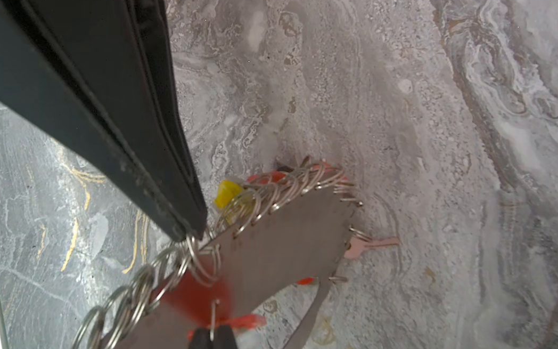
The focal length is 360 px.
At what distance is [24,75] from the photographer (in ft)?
0.236

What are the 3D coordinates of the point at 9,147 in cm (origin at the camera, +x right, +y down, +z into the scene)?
(-19.4, -1.7, 22.7)

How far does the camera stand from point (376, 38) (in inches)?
11.05

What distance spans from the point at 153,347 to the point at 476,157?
239 millimetres

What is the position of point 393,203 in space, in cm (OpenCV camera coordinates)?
(7.1, 1.7, 25.8)

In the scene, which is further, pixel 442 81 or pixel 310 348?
pixel 442 81

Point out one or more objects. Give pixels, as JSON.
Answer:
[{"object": "yellow tag", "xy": [228, 193]}]

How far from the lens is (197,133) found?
24.8 centimetres

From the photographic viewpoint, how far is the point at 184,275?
0.376 ft

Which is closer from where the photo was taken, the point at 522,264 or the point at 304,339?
the point at 304,339

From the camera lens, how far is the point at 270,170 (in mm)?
251

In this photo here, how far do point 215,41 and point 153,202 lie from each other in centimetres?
19.6

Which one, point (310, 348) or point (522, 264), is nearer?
point (310, 348)

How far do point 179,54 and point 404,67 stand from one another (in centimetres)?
16.5

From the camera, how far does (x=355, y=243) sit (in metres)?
0.249

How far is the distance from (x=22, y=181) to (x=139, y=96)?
0.205 metres

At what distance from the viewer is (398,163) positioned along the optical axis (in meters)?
0.264

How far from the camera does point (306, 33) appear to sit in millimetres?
274
